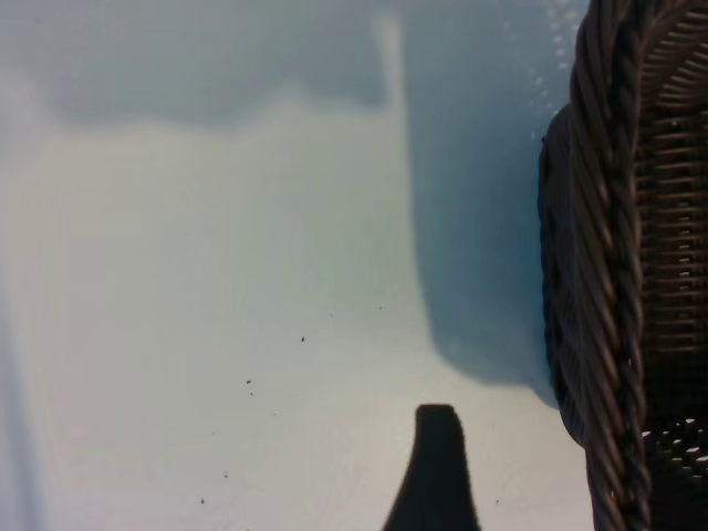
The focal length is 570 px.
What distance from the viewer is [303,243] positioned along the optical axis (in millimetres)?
279

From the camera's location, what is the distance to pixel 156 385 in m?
0.279

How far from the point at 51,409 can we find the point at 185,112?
15.5 centimetres

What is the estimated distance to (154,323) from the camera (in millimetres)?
276

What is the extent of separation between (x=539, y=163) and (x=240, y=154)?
0.146 metres

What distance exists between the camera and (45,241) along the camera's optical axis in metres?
0.265

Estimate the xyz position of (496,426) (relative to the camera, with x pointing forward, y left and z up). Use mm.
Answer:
(302, -71, -93)

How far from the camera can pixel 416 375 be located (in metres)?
0.293

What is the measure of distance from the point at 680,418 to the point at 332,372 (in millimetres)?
177

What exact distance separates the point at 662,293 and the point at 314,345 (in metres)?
0.175

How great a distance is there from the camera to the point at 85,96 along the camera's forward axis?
261 millimetres

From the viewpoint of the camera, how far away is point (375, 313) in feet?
0.942

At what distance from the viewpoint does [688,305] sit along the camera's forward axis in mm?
288

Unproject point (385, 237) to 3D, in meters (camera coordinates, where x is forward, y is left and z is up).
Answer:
(0.284, -0.012, 0.007)

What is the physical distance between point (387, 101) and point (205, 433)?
0.608 feet

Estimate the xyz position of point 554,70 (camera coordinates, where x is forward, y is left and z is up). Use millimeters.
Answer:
(287, -97, 90)

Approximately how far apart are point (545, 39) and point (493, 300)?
0.133 metres

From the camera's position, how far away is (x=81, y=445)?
0.277m
